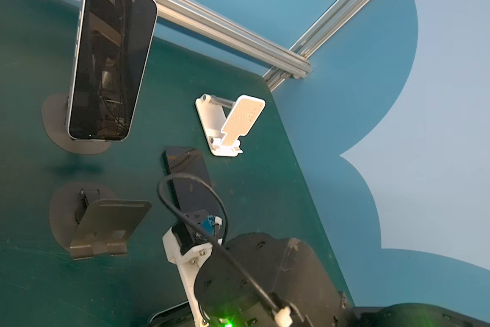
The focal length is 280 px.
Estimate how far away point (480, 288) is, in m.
0.486
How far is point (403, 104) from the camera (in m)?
0.548
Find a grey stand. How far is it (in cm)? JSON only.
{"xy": [94, 221], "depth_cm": 25.1}
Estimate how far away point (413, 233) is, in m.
0.549
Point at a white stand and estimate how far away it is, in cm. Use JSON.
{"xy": [224, 129], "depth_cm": 46.1}
